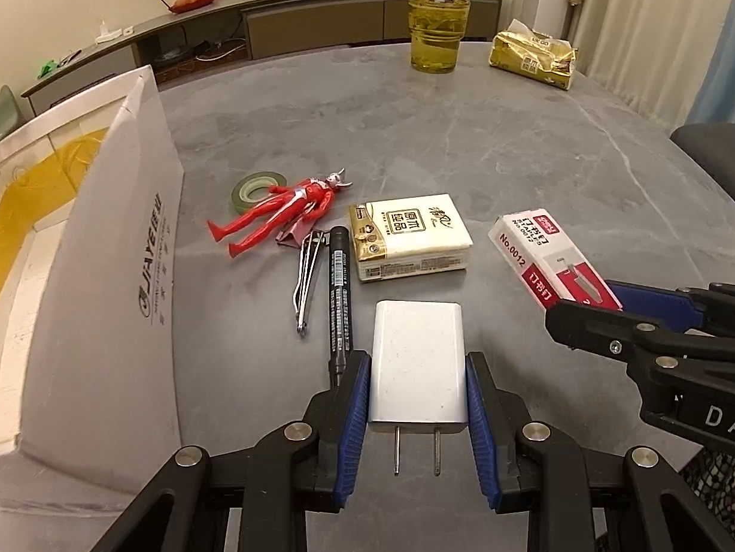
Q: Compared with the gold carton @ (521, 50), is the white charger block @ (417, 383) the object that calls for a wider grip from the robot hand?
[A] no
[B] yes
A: [A]
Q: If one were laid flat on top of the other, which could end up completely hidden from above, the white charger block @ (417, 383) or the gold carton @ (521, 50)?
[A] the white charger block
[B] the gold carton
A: [A]
